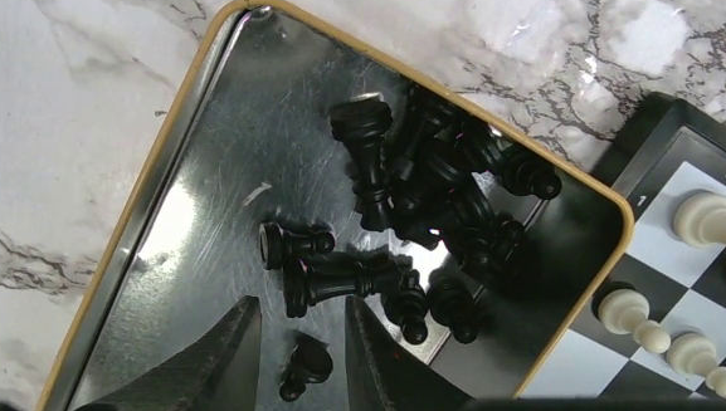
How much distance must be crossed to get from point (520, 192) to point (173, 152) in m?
0.110

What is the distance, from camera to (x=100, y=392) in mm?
192

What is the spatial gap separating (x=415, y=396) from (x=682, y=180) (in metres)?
0.136

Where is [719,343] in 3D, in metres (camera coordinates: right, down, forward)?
(0.126, 0.049, 0.197)

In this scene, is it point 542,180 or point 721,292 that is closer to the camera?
point 542,180

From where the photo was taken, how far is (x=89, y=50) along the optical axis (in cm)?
15.8

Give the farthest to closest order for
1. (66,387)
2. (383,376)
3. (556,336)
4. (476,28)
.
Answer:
(66,387), (476,28), (556,336), (383,376)

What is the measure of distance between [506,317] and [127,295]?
5.00 inches

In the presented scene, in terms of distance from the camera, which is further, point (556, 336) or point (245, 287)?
point (245, 287)

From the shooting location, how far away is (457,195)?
170mm

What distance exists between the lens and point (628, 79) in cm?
18.0

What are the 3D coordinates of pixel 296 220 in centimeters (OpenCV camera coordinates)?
(-2.2, 0.5, 18.1)

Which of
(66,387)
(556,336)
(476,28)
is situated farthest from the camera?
(66,387)

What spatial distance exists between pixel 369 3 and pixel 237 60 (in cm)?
4.2

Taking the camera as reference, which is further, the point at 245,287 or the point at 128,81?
the point at 245,287

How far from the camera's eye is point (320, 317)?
0.193 m

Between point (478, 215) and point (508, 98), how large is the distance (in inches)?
1.55

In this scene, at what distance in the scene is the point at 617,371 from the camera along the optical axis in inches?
7.72

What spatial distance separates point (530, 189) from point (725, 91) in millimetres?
75

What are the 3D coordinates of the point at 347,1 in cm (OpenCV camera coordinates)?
(-0.5, -5.9, 16.3)

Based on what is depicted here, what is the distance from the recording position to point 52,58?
0.518 ft

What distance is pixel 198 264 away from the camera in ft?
0.593

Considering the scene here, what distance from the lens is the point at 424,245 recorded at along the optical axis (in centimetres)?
18.0
